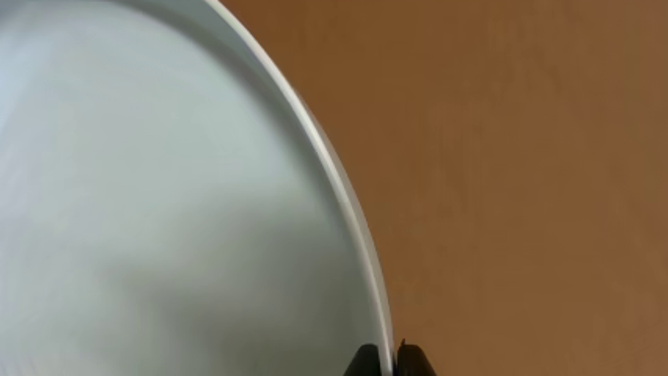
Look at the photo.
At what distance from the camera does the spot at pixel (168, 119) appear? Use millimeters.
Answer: 142 millimeters
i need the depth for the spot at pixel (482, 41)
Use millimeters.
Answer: 272 millimeters
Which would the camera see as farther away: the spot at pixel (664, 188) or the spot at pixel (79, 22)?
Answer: The spot at pixel (664, 188)
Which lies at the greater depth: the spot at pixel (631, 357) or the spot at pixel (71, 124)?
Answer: The spot at pixel (631, 357)
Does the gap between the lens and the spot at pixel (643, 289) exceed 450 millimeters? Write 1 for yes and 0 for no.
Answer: 0
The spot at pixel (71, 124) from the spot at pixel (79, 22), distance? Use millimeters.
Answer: 30 millimeters
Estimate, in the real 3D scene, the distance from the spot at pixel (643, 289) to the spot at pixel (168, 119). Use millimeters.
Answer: 237 millimeters
